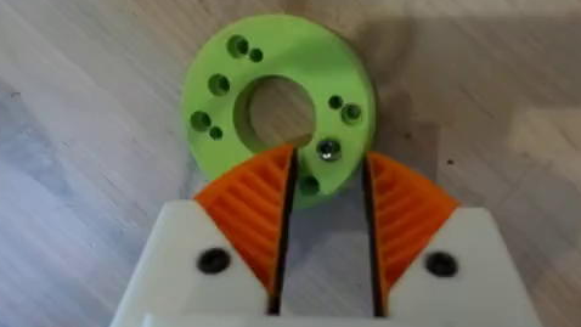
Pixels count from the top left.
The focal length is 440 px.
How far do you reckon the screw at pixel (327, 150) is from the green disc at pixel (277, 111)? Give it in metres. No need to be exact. 0.03 m
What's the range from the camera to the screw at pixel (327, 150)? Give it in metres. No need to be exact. 0.21 m
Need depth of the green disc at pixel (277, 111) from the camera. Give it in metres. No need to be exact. 0.21 m
